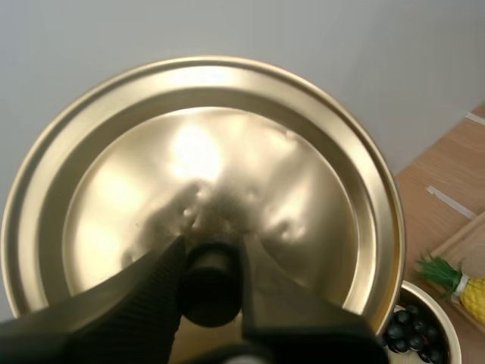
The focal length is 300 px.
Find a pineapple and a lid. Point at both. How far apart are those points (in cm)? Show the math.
Pineapple: at (436, 271), depth ≈ 39.9 cm
Lid: at (226, 148), depth ≈ 13.6 cm
Difference in the image plane ≈ 30.2 cm
Depth difference = 39.9 − 13.6 = 26.3 cm
Straight-line distance = √(difference in the image plane² + depth difference²) = √(30.2² + 26.3²) = 40.0 cm
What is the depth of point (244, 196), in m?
0.139
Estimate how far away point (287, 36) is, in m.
0.297
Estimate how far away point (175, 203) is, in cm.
13.7
